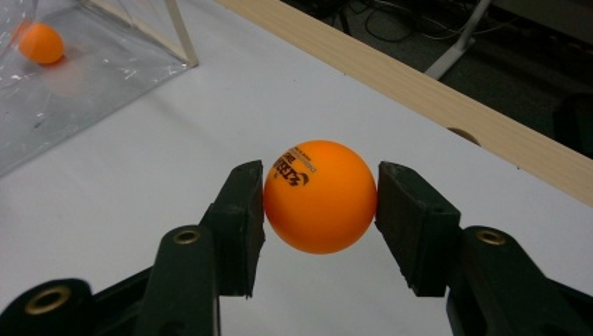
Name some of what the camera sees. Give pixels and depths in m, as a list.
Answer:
- orange ping-pong ball (319, 195): 0.083 m

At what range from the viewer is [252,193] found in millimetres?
81

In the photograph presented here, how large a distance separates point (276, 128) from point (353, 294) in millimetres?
165

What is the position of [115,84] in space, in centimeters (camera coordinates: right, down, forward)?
(-19.1, -8.7, 31.9)

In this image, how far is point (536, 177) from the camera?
0.924 feet

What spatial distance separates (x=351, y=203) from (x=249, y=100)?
255 millimetres

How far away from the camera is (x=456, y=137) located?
11.89 inches

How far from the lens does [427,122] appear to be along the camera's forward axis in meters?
0.313

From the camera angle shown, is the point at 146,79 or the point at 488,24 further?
the point at 488,24

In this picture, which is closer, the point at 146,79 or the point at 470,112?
the point at 146,79

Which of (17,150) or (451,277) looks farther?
(17,150)

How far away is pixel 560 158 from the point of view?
1.059 ft

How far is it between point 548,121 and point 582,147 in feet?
2.714

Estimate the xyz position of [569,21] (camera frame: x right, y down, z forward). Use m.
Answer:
(1.023, -0.544, 1.132)

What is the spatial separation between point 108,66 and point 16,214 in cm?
17.9

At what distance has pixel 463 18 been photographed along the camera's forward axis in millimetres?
1601

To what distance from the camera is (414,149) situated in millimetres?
293

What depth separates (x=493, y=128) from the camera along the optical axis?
34.5 centimetres
